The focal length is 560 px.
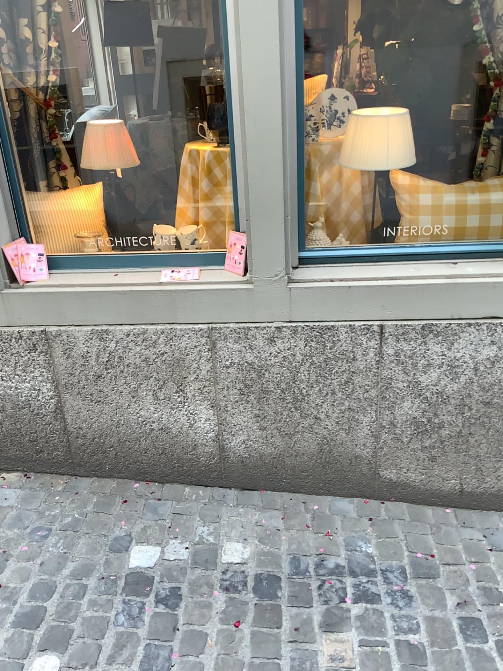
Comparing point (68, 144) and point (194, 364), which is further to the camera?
point (68, 144)

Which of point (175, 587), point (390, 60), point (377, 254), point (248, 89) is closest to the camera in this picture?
point (248, 89)

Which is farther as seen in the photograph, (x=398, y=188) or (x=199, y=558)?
(x=398, y=188)

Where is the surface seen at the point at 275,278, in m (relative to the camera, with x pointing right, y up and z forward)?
(0.09, 0.18, 1.97)

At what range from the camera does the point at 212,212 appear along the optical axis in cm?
234

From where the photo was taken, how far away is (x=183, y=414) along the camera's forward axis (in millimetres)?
2186

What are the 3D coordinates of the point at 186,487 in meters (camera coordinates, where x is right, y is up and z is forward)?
(-0.26, -0.65, 2.28)

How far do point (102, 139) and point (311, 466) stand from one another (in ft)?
4.90

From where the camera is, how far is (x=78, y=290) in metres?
2.05

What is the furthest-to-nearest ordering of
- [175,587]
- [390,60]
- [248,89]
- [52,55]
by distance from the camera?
[390,60]
[52,55]
[175,587]
[248,89]

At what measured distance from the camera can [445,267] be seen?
2.00 m

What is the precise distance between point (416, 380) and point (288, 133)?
0.99 m

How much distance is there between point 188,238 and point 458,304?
1057 mm

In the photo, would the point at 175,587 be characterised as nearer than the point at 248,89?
No

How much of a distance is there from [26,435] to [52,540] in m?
0.48

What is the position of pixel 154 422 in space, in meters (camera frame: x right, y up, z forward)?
(-0.38, -0.37, 2.21)

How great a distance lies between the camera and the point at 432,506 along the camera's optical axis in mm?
2240

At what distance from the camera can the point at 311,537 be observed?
6.77ft

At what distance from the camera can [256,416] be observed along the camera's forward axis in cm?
216

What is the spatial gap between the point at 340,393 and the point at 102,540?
3.35 feet

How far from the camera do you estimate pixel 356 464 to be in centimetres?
221

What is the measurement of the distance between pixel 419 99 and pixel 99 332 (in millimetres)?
2152

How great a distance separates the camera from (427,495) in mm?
2240
